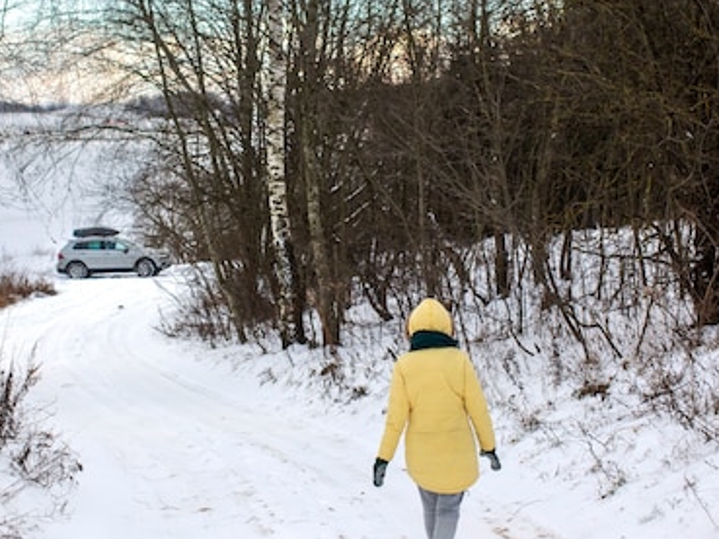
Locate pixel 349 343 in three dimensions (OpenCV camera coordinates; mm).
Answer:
(-168, 1169, 12913)

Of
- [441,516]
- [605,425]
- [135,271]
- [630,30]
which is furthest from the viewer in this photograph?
[135,271]

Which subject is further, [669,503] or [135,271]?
[135,271]

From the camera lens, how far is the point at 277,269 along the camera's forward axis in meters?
13.7

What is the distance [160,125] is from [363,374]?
691 centimetres

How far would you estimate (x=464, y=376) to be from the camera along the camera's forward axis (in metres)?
4.92

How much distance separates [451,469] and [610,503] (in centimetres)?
159

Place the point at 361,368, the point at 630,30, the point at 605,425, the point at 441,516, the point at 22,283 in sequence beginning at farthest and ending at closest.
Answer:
the point at 22,283, the point at 361,368, the point at 630,30, the point at 605,425, the point at 441,516

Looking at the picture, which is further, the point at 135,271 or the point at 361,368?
the point at 135,271

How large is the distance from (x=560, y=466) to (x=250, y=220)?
33.1 feet

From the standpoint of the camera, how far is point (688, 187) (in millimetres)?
8295

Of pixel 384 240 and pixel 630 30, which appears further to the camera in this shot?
pixel 384 240

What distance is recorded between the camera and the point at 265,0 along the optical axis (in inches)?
492

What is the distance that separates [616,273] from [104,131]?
870 centimetres

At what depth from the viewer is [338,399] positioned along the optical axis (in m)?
10.7

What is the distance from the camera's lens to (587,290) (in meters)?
12.5

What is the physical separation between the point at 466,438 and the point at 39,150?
10.6 meters

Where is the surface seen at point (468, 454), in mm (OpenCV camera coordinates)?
(627, 1077, 4837)

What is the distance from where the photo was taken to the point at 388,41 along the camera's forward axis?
1325 cm

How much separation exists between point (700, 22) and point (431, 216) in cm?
501

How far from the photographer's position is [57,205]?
13.6 metres

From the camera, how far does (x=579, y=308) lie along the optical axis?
11.1 m

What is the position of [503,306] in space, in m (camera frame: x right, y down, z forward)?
(2.14, 0.55, 12.41)
